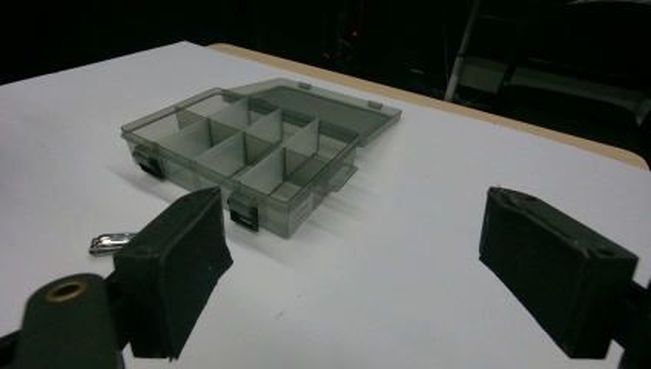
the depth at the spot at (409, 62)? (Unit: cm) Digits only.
194.6
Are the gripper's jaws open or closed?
Open
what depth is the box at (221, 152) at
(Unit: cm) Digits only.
30.8
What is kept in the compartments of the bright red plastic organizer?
The organizer is translucent grey, not red, and looks empty.
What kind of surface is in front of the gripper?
It is a white tabletop with a light tan edge, in front of a dark background.
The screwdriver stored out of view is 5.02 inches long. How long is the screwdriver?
5.02 inches
